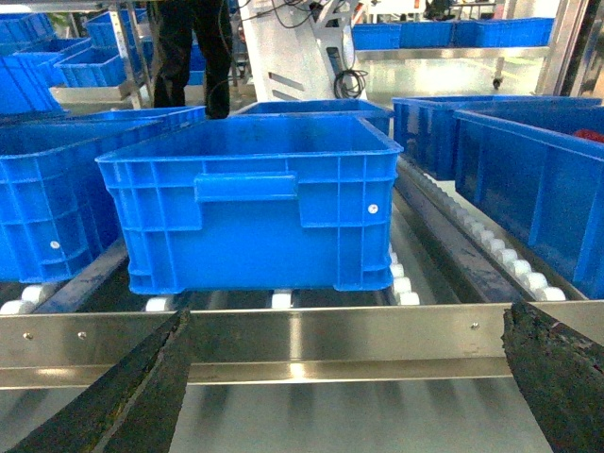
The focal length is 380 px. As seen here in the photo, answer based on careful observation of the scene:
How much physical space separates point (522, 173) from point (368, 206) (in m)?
0.300

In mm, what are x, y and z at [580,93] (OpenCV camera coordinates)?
(737, -390, 1024)

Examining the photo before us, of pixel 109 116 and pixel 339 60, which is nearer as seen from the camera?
pixel 109 116

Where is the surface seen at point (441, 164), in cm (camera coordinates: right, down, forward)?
(30.3, -16.7, 87.2)

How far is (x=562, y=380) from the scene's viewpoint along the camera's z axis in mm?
77

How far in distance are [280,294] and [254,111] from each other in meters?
0.757

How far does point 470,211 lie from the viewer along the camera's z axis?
2.749 feet

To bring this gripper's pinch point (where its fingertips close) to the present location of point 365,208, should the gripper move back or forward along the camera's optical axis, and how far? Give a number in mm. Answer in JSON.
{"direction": "forward", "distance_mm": 300}

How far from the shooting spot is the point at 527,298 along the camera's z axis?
465 mm

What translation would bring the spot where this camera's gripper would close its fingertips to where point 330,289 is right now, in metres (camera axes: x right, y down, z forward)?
(0.017, 0.041, 0.361)

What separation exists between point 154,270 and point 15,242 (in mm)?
182

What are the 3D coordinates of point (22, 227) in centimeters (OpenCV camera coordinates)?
(-34.2, -1.1, 44.8)

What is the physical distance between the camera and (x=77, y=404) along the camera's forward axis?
0.213 ft

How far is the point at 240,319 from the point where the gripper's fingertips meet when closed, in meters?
0.298

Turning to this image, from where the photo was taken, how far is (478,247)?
0.611 meters

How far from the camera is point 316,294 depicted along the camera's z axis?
45.4 centimetres

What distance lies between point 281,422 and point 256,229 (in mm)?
417

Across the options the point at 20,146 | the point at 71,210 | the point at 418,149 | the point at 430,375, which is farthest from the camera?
the point at 418,149

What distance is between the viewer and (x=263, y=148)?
2.622ft

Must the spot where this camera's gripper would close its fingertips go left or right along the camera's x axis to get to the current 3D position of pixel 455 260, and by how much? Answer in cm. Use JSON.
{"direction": "right", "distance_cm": 17.4}

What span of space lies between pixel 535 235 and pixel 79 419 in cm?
58.7

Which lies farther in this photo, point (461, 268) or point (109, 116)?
point (109, 116)

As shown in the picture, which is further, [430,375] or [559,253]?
[559,253]

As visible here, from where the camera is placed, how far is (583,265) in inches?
17.00

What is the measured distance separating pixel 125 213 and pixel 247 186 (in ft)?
0.485

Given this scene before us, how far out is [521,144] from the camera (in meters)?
0.550

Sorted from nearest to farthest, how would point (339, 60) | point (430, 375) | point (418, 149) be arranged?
point (430, 375) → point (418, 149) → point (339, 60)
